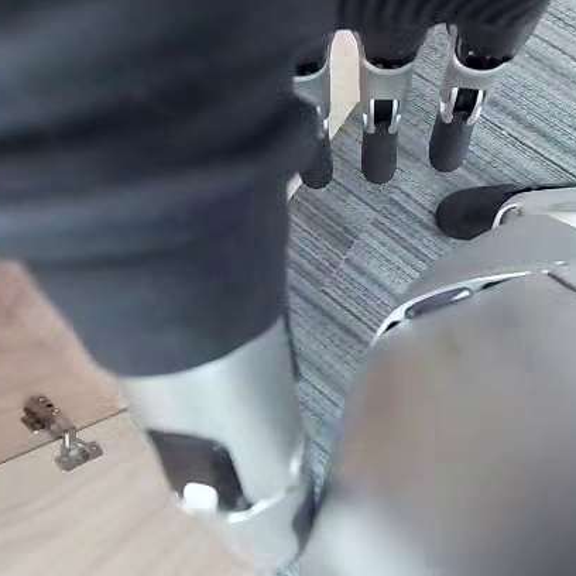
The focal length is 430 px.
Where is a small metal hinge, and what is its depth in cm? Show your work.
Pixel: (41, 414)
Edges: (25, 402), (85, 462)
Size in the image = √((85 - 25)² + (462 - 402)²) = 85 px
True size ≈ 10.2 cm
Distance from the camera = focal length · true size / size in the image = 430 · 10.2 / 85 = 51.6 cm
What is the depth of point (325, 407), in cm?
61.9
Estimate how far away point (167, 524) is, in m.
0.537
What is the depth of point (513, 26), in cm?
8.5
